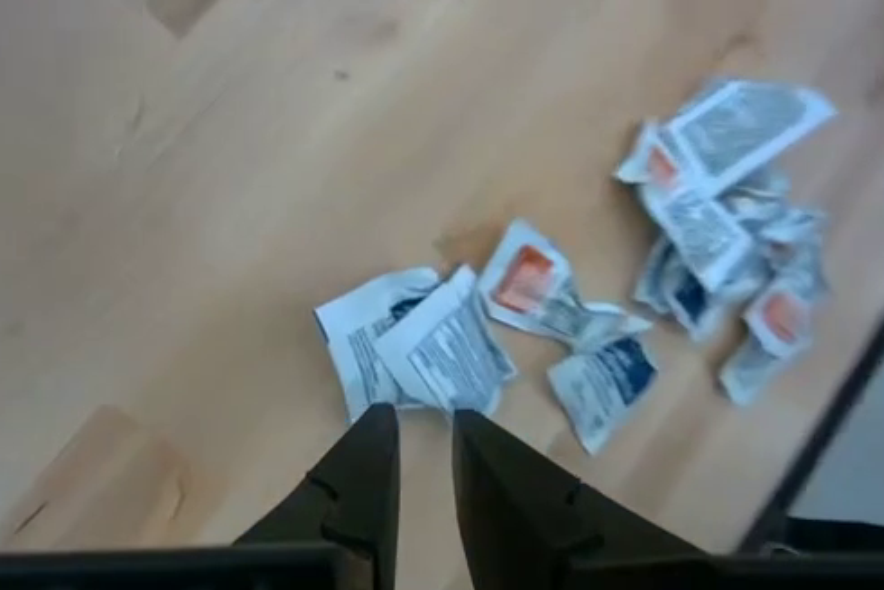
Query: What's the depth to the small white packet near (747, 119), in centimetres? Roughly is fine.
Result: about 22 centimetres
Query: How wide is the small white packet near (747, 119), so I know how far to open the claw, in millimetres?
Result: about 34 millimetres
